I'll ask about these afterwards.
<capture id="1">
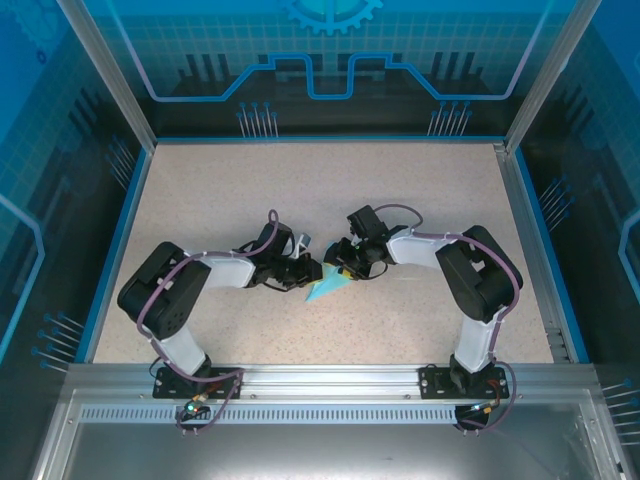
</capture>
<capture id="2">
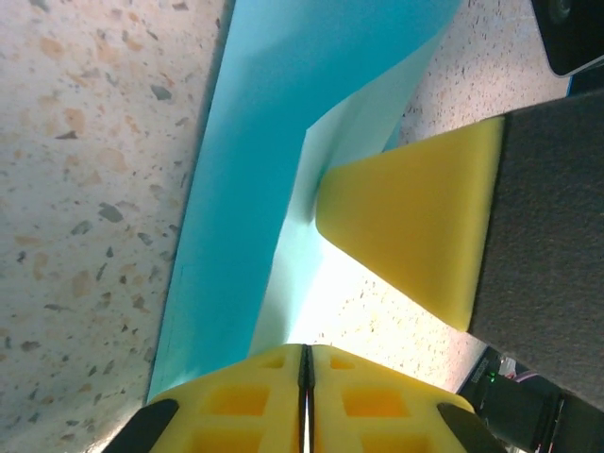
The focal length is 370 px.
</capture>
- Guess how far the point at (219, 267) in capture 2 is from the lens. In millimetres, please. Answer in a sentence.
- Its depth is about 97 mm.
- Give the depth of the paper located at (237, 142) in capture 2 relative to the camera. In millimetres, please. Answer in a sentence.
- It's roughly 92 mm from the lens.
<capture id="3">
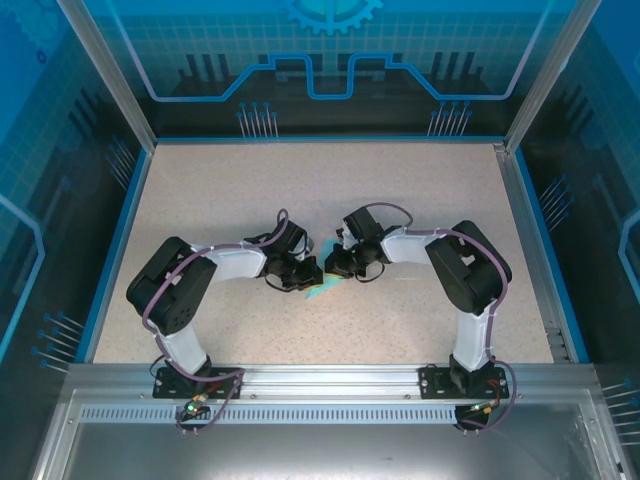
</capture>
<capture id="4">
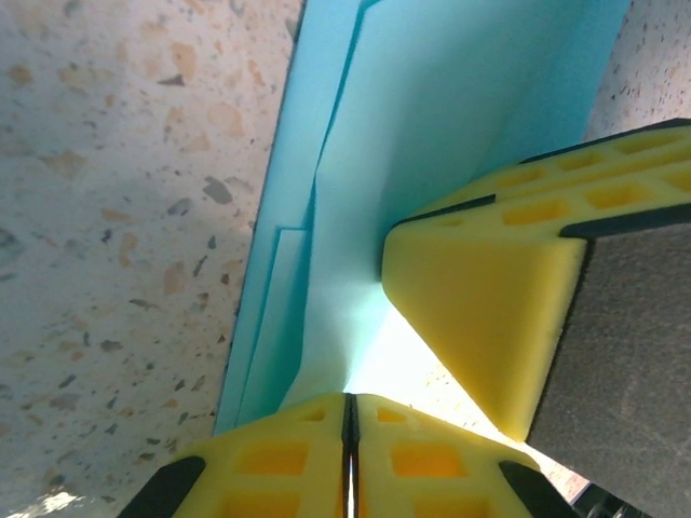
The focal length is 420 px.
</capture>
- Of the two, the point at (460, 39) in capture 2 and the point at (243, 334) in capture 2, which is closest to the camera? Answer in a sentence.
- Pretty sure it's the point at (243, 334) in capture 2.
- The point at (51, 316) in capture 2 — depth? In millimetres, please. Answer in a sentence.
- Its depth is about 68 mm.
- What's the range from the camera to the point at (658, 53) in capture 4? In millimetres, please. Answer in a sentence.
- It's roughly 133 mm from the lens.
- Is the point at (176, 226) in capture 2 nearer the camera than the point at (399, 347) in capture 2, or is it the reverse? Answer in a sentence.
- It looks like the point at (176, 226) in capture 2 is nearer.
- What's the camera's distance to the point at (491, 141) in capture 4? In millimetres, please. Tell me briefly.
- 97 mm from the camera.
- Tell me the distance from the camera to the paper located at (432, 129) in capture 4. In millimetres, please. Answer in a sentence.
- The paper located at (432, 129) in capture 4 sits about 85 mm away.
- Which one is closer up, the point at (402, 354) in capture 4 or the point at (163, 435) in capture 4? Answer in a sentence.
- The point at (163, 435) in capture 4 sits closer.
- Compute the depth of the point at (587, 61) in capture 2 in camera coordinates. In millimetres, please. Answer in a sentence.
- It's about 115 mm away.
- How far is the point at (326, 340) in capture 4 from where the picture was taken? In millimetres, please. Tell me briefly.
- Roughly 88 mm.
